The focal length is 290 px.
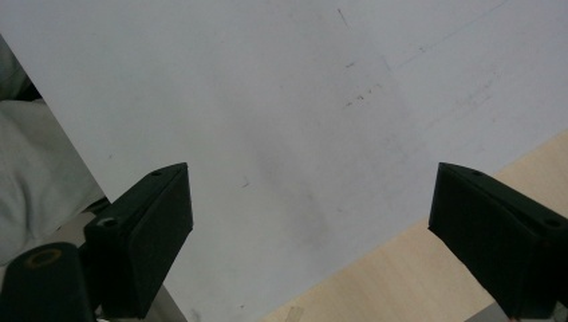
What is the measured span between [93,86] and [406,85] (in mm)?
248

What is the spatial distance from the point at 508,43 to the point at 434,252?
0.618 ft

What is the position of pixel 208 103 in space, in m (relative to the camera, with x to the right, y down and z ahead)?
(-0.059, -0.045, 0.229)

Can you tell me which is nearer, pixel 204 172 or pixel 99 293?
pixel 99 293

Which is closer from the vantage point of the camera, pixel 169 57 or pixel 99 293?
pixel 99 293

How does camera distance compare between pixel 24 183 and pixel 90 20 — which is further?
pixel 24 183

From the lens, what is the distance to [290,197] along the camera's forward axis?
23.6 centimetres

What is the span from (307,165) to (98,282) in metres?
0.18

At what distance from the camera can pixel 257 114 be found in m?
0.23

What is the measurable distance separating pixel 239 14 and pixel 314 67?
0.236 feet

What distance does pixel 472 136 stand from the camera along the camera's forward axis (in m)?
0.24

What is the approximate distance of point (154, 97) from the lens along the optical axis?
0.743 feet

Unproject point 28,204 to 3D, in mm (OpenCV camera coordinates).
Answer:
(-303, 52, 344)

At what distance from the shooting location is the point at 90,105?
224 mm

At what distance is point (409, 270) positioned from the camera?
0.849 ft

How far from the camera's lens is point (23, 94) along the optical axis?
1.417 ft

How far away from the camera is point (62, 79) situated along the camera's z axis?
0.22 meters

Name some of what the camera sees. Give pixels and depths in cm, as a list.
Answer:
- white sheet (281,101): 23.2 cm
